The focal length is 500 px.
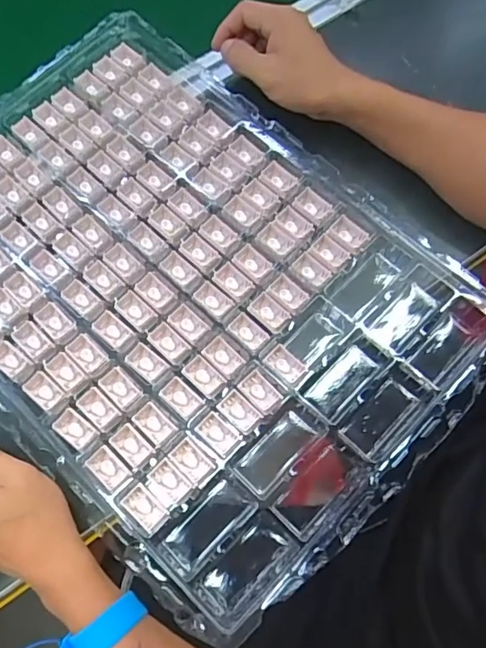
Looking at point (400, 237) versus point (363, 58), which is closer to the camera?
point (400, 237)

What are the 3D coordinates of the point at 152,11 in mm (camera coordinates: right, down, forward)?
(-185, -622, 1060)

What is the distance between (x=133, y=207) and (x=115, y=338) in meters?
0.129

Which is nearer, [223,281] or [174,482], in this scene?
[174,482]

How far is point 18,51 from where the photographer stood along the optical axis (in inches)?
32.40

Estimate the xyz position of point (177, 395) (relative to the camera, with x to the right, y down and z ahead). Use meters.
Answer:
(-0.055, 0.061, 0.413)

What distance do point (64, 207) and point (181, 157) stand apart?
0.121 metres

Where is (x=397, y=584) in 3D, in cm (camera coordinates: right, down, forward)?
(13.3, 22.5, 41.7)

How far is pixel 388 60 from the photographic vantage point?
642 mm

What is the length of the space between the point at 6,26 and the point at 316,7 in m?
0.479

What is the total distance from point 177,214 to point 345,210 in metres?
0.152

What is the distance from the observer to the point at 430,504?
1.447 feet

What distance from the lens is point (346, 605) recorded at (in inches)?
16.78

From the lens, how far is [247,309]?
0.438 metres

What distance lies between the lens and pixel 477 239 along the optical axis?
47.0 cm

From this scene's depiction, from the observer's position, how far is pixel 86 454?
1.270ft

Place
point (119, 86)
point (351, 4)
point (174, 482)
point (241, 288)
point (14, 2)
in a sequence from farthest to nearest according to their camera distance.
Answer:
point (14, 2) > point (351, 4) > point (119, 86) > point (241, 288) > point (174, 482)

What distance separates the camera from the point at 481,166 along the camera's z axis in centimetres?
43.2

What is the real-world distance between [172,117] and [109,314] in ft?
0.706

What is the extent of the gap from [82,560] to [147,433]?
107mm

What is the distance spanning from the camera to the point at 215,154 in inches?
19.46

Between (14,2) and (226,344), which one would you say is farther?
(14,2)

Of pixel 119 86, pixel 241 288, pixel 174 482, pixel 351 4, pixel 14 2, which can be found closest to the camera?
pixel 174 482
